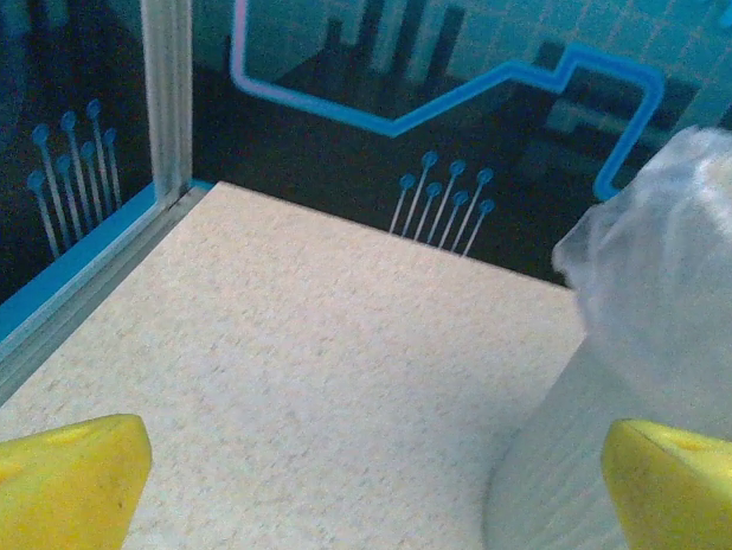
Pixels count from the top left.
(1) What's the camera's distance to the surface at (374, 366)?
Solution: 0.473 m
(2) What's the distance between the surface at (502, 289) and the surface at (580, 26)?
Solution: 0.318 m
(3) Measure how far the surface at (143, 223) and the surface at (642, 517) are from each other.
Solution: 0.609 m
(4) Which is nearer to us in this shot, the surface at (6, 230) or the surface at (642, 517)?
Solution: The surface at (642, 517)
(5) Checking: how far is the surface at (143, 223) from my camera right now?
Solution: 0.581 m
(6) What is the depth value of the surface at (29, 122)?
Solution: 0.406 m
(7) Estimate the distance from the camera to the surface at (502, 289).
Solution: 0.622 m
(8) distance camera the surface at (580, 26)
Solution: 0.471 m
